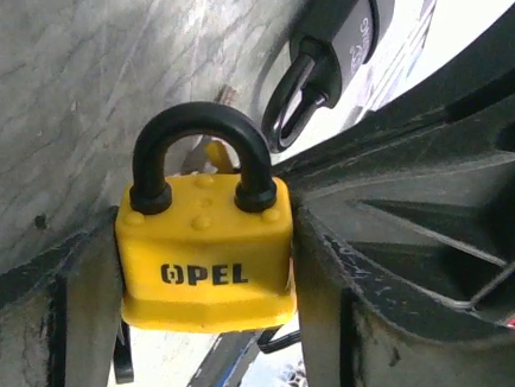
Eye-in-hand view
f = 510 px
How far ahead of your fingertips is the black KAIJING padlock located at column 338, row 31, counting only the way the gripper faces? I need it in cm. Tell me briefly. Answer: Close to 8.6 cm.
What's the distance from the claw tips to the yellow OPEL padlock located at column 202, row 227? I need it in cm. Tell me briefly. Answer: 2.7 cm away.
Which way must you shift to be aligned with the black KAIJING padlock located at column 338, row 31: left or right? Tell me briefly. Answer: Going by the photo, right.
